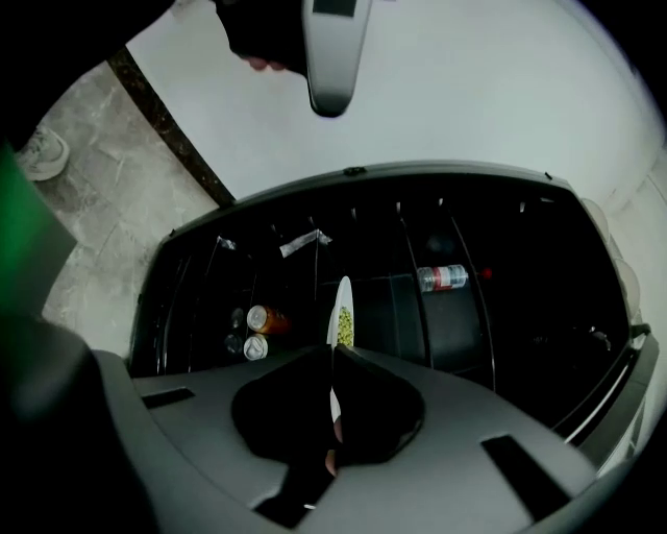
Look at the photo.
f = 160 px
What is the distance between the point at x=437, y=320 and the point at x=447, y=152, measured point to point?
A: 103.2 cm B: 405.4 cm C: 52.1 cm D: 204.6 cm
C
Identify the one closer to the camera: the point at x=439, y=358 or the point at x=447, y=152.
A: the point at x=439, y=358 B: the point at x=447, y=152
A
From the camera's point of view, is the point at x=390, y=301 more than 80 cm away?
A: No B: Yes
A
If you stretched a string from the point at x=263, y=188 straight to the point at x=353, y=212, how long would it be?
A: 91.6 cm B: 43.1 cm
B
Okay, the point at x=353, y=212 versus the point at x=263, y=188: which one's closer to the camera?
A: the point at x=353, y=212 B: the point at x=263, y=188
A
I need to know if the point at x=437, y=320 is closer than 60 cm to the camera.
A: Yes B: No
A
